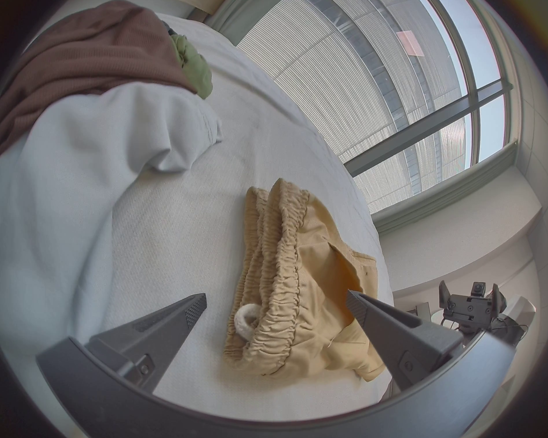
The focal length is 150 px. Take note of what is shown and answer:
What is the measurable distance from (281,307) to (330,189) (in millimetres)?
407

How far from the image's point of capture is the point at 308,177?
32.4 cm

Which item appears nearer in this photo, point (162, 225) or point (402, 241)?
point (162, 225)

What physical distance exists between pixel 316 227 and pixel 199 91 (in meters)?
0.213

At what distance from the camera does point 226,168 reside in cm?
15.5

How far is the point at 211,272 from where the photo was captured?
10.2 cm

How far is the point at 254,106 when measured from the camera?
0.924 feet

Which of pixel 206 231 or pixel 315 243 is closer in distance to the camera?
pixel 206 231

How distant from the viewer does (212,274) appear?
0.102 m

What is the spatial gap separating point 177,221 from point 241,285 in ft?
0.227

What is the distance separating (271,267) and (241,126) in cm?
21.9

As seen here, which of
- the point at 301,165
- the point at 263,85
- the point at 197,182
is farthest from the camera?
the point at 263,85

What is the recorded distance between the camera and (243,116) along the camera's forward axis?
0.230 meters

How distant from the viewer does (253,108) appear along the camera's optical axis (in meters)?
0.273

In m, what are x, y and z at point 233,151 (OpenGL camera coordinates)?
(-0.050, 0.086, -0.176)

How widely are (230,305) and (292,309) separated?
47 mm

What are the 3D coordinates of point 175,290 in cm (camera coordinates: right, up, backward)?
(-6.3, -4.6, -7.9)

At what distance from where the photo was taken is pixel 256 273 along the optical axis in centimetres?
10.7

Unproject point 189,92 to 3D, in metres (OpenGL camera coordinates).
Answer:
(-0.086, 0.129, -0.111)

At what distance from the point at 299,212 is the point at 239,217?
0.057 m

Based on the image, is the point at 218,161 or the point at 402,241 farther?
the point at 402,241

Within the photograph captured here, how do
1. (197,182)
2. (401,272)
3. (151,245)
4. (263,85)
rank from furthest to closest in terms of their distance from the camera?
(401,272) → (263,85) → (197,182) → (151,245)

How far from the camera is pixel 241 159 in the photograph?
180 mm
